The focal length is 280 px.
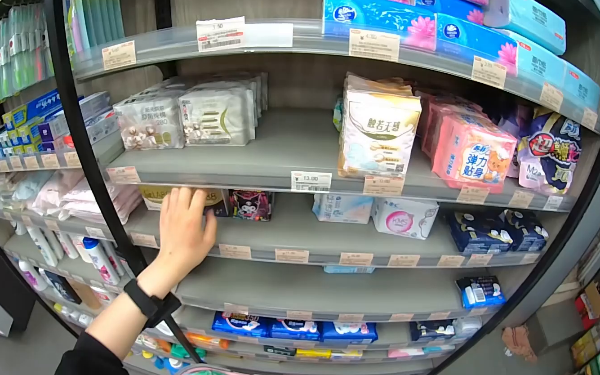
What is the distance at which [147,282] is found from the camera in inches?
13.11

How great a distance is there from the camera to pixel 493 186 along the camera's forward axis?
34.7 cm

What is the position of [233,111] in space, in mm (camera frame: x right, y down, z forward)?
(-99, -116, 401)

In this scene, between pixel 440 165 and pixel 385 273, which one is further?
pixel 385 273

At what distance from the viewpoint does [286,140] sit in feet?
1.556

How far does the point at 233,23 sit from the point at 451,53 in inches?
9.98

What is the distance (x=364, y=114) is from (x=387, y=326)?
2.134 feet

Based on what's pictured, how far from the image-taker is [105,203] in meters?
0.383

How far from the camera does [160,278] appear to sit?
0.343 meters

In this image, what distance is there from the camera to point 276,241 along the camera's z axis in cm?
47.4

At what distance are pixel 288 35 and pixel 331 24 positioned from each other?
5.4cm

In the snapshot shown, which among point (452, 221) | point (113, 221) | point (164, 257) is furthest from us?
point (452, 221)

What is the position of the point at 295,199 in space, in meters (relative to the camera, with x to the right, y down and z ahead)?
(-0.010, 0.023, 0.557)

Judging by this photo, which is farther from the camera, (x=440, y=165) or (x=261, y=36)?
(x=440, y=165)

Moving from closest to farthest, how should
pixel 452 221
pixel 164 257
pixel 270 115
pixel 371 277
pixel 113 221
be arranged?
1. pixel 164 257
2. pixel 113 221
3. pixel 452 221
4. pixel 270 115
5. pixel 371 277

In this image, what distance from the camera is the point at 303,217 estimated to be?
52.6cm

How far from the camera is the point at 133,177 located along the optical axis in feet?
1.204

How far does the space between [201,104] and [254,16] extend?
11.00 inches

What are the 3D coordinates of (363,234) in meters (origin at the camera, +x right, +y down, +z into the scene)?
(0.117, 0.085, 0.494)

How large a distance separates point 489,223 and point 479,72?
331 millimetres

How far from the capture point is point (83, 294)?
726 mm

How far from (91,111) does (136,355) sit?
53.01 inches

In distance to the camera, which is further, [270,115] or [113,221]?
[270,115]
